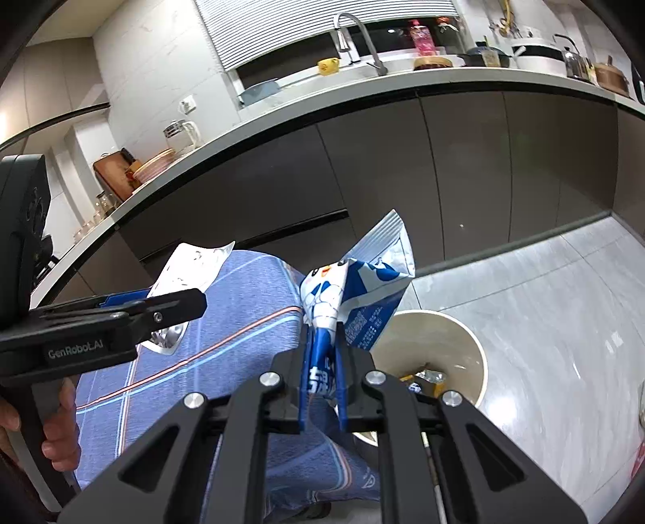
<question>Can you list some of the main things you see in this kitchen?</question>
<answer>Wrappers, bin, blue cloth, faucet, cabinets, kettle</answer>
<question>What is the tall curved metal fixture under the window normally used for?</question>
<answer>It is a faucet, used to run water into a sink.</answer>
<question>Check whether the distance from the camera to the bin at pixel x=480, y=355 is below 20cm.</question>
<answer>No</answer>
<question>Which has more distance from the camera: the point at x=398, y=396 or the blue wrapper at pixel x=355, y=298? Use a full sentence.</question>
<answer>In terms of distance to the camera, between the blue wrapper at pixel x=355, y=298 and the point at x=398, y=396 the larger belongs to the blue wrapper at pixel x=355, y=298.</answer>
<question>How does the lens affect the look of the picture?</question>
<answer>The wide-angle lens makes the straight edges of the counter look curved.</answer>
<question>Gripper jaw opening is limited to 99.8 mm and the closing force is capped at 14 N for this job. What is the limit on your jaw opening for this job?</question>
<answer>99.8 mm</answer>
